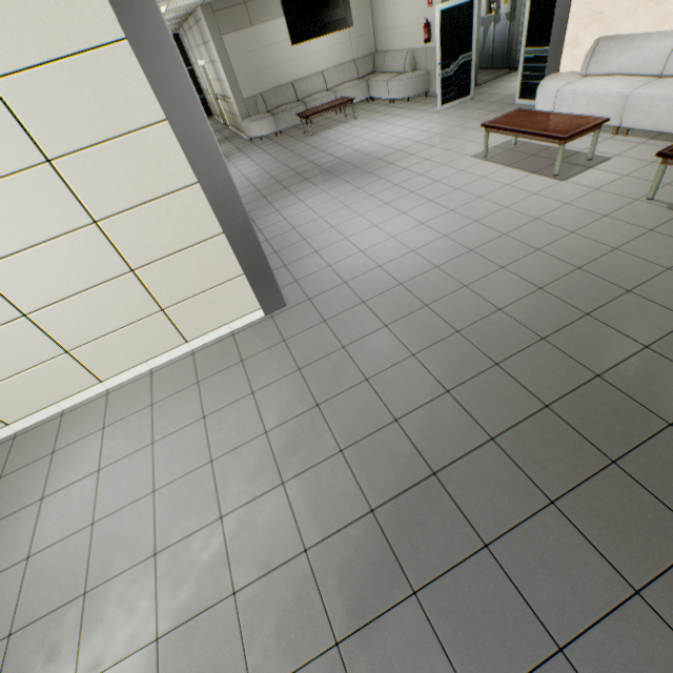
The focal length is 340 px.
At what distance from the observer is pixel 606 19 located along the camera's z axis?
5.52m

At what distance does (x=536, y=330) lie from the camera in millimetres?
3025

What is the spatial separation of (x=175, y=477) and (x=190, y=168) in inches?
105

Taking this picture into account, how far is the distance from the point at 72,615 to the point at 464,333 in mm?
3648

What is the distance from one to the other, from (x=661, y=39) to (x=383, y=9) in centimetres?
821

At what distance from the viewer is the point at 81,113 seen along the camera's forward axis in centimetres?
248

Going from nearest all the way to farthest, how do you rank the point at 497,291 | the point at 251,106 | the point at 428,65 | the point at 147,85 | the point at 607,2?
the point at 147,85 < the point at 497,291 < the point at 607,2 < the point at 428,65 < the point at 251,106

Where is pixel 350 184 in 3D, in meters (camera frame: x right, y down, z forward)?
(0.27, -2.92, 6.48)

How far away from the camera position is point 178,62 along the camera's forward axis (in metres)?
2.51

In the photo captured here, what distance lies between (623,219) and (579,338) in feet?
6.80

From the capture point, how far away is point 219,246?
344cm

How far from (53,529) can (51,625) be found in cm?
73

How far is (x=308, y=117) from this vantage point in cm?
936

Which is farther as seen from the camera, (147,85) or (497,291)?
(497,291)

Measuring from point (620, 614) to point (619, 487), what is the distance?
674 millimetres

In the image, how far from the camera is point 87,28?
2262 mm

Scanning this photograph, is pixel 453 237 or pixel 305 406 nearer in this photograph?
pixel 305 406

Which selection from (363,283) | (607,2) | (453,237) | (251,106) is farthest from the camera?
(251,106)

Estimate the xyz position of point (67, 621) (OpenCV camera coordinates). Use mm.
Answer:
(-1775, 1886, 2223)

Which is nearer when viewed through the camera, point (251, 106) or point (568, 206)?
point (568, 206)

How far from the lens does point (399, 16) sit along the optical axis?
31.6ft

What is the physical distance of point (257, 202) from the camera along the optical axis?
6949mm

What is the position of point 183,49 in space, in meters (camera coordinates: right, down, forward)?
(-6.86, -12.84, 15.08)
